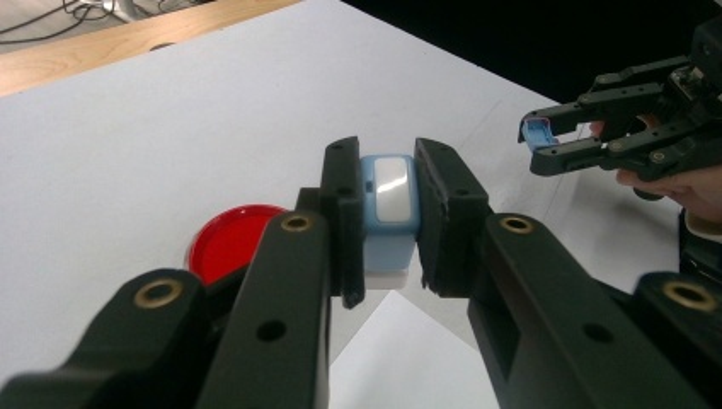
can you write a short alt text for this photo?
a black gripper holds a small light blue and white object above a white table, with another gripper off to the right.
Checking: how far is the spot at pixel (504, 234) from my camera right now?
Close to 7 cm.
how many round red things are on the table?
there is one round red thing on the table.
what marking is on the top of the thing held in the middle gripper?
a white rounded rectangle
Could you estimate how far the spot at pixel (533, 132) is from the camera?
Maybe 25 cm.
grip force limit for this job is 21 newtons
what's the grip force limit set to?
21 newtons
